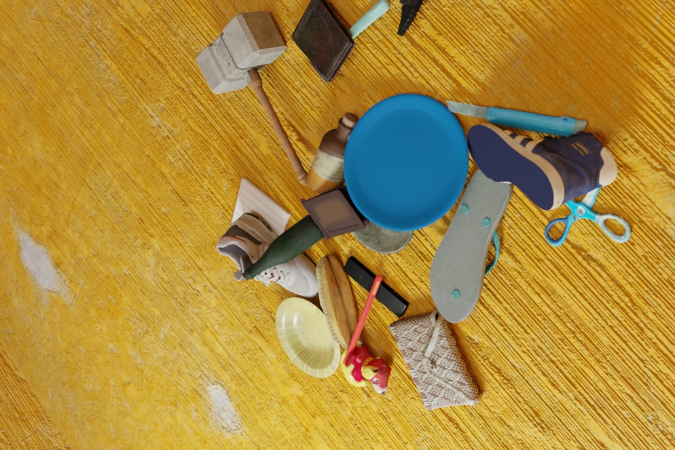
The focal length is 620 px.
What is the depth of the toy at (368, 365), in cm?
125.4
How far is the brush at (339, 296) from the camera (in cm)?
123.8
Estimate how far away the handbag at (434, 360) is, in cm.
114.1
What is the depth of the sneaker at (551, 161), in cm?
88.5
